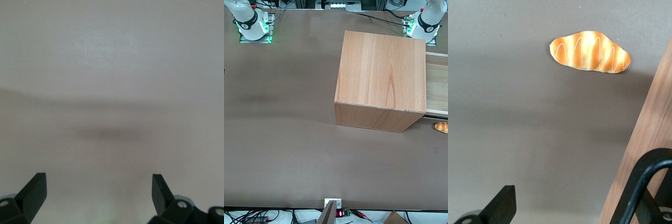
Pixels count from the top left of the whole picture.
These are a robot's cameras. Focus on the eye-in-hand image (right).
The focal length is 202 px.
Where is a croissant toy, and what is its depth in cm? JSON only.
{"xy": [590, 52], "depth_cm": 31.3}
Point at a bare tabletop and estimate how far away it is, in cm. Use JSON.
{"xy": [498, 100], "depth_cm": 35.9}
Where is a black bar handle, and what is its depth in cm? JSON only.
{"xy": [637, 180], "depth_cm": 12.7}
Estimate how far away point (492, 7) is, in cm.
30.9
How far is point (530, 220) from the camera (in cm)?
46.0
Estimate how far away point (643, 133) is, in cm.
19.2
